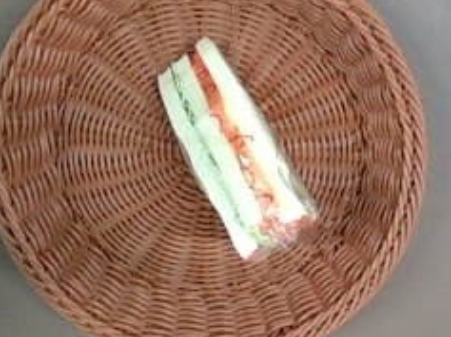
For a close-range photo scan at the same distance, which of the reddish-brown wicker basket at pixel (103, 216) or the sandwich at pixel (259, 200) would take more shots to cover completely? the reddish-brown wicker basket
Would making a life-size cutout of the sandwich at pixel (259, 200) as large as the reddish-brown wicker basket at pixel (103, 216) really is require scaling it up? yes
